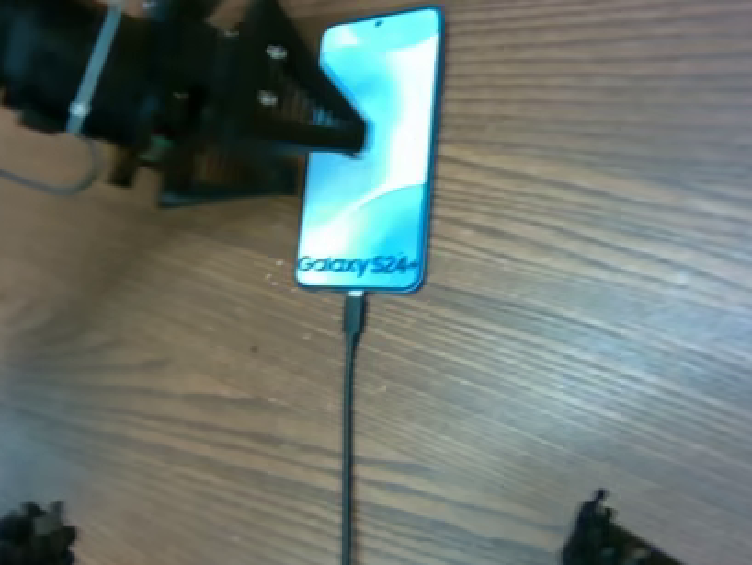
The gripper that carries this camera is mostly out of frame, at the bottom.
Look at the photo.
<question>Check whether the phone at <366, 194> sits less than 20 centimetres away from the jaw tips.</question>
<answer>No</answer>
